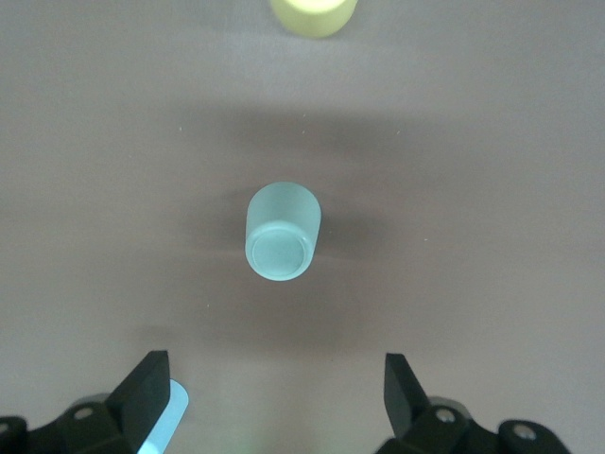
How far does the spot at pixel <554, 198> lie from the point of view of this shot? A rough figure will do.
37 cm
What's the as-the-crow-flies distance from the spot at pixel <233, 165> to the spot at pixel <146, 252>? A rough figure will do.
14 cm
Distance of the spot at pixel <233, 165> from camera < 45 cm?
yes
